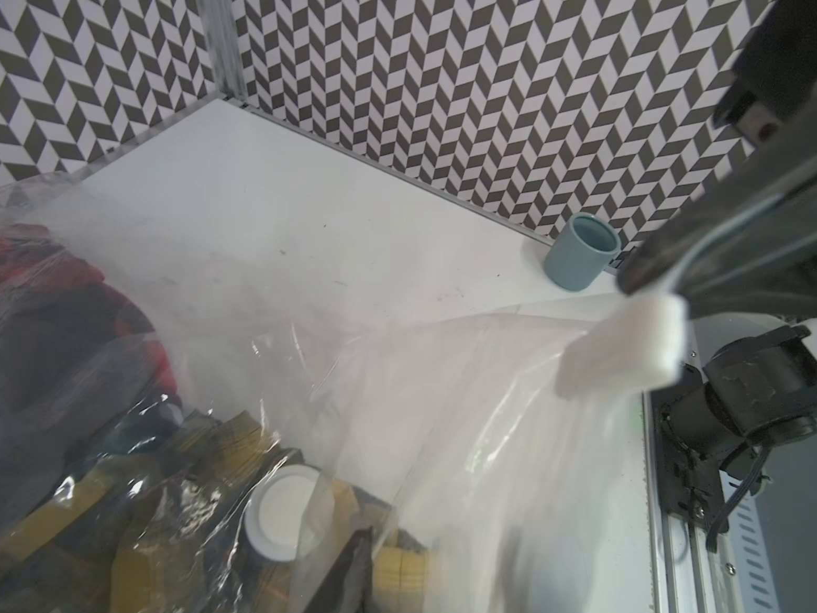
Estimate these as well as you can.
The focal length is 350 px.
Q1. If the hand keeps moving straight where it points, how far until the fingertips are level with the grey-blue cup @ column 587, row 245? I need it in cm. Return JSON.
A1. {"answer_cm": 37}

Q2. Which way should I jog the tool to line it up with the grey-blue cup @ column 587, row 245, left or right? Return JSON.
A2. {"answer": "right"}

